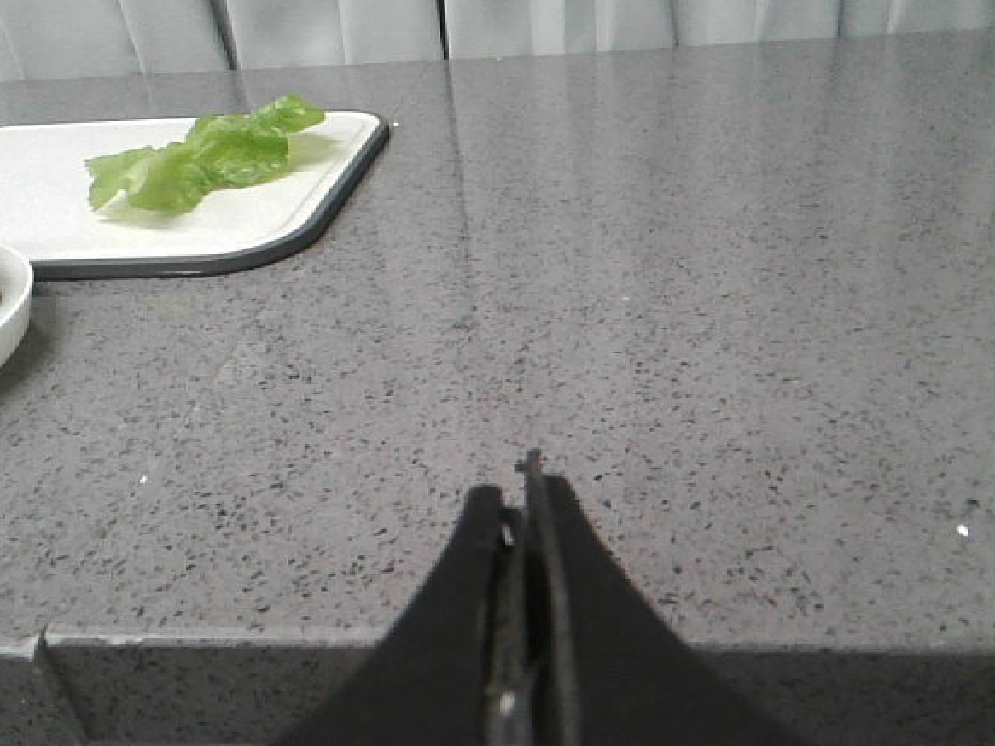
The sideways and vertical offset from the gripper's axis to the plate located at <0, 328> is 0.180 meters to the left and 0.037 meters down.
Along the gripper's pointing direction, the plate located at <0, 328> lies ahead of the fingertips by 0.177 meters.
